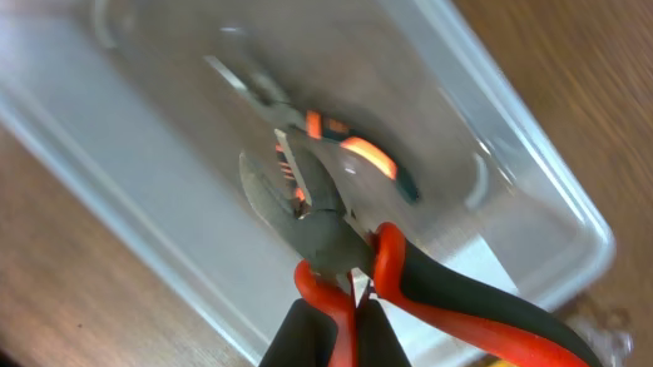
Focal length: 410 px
[request] Distance of point <491, 20> from the lens (cm)? Reply in plain English.
[reply] The range from the camera to point <491, 20> is 25.3 cm.
[request] What's the camera depth reading for point <420, 297> (cm)? Reply in plain English.
[reply] The photo places point <420, 297> at a depth of 8.3 cm.
[request] From this vantage point, how far off is point <262, 231> (cm)? Reply in plain English.
[reply] The estimated depth of point <262, 231> from the camera is 30.9 cm.
[request] How far back from the lens is point <404, 147> (cm)? Reply in plain English.
[reply] Seen from the camera, point <404, 147> lies at a depth of 28.1 cm.
[request] How far is point <594, 95> from me, looking through this camera (cm)? Reply in plain English.
[reply] The range from the camera to point <594, 95> is 26.1 cm.
[request] How far does point <621, 104> sit from point <262, 231> (cm)? Reply in plain English.
[reply] The distance from point <262, 231> to point <621, 104> is 26.2 cm.
[request] Can you tell if point <80, 95> is more than 44 cm away from the camera? Write 1 for yes and 0 for no.
[reply] 0
